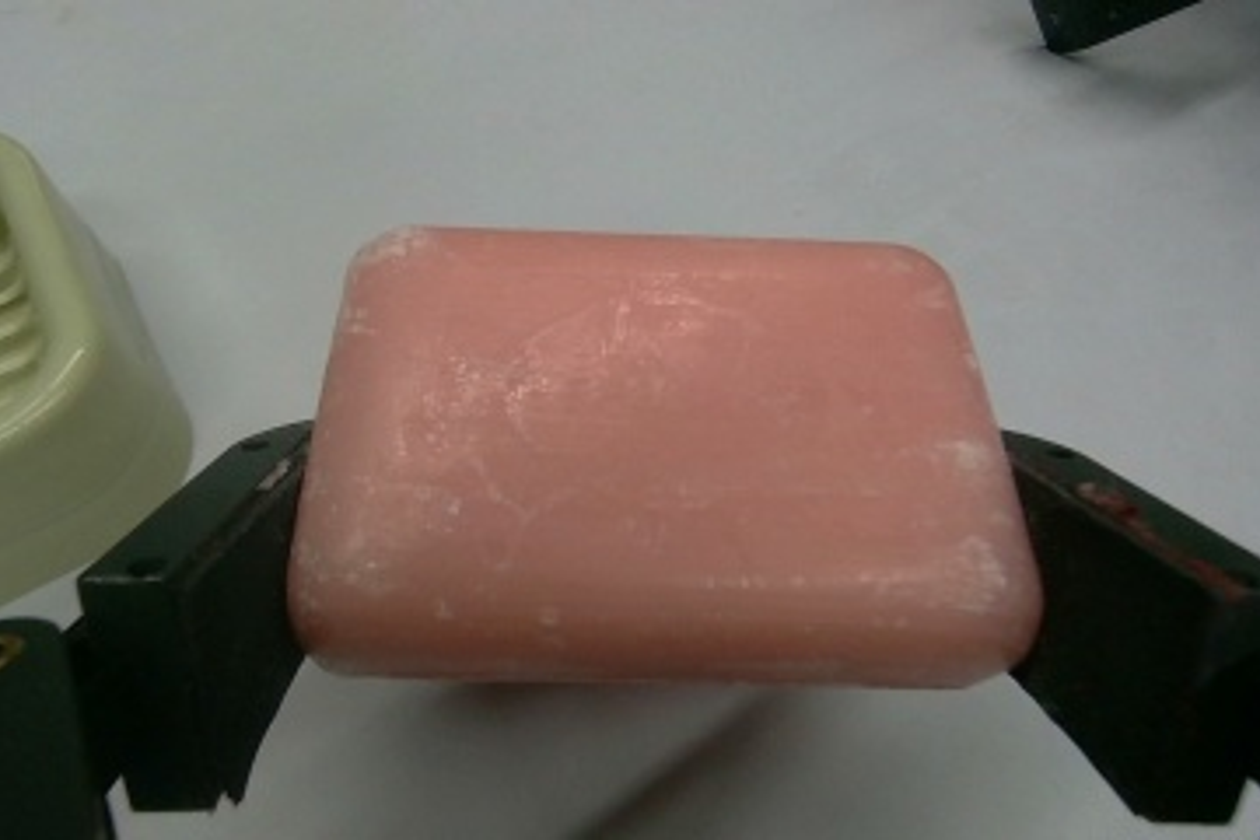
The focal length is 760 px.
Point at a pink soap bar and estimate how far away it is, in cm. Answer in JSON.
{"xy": [656, 481], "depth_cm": 7.2}
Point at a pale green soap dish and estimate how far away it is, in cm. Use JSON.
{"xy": [8, 428], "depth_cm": 10.9}
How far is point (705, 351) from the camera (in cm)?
8.0
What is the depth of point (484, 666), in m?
0.069
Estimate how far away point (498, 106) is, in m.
0.201
